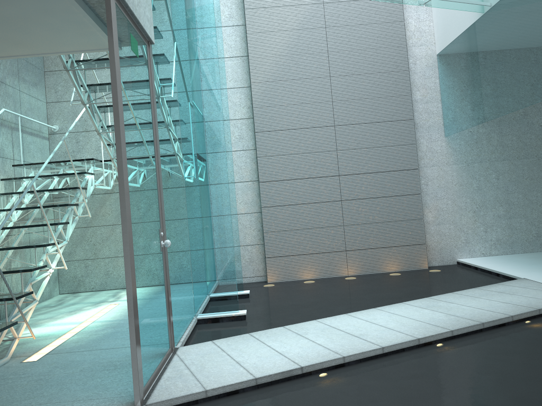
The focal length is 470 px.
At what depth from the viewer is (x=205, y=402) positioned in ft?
7.70

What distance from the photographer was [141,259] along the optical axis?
2.48 meters

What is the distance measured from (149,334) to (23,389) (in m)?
0.79

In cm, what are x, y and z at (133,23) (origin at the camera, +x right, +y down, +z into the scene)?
(-80, -95, 274)

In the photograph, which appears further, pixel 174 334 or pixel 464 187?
pixel 464 187

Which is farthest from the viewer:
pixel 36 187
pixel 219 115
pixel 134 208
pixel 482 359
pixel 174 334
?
pixel 36 187

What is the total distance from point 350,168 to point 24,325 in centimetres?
387

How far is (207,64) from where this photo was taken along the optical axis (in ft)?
13.5

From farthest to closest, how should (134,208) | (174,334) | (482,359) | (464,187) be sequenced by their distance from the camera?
(464,187)
(174,334)
(482,359)
(134,208)

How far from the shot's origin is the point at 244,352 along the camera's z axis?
2897 mm

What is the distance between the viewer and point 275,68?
584 cm

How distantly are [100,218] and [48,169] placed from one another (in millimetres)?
916

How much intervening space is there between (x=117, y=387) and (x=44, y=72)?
188 inches

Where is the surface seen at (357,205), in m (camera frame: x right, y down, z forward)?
(1.07, 0.24, 5.80)

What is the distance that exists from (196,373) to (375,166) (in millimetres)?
3852

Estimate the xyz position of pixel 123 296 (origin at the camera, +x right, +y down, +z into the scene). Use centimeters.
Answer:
(-167, 125, 530)

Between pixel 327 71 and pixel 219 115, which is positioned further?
pixel 327 71

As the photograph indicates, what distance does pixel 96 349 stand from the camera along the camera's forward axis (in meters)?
3.26

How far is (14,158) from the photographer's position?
5.06 m

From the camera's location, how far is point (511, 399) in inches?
82.4

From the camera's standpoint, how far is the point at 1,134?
4.84m

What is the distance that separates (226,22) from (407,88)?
8.06ft

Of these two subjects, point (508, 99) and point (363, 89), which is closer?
point (508, 99)
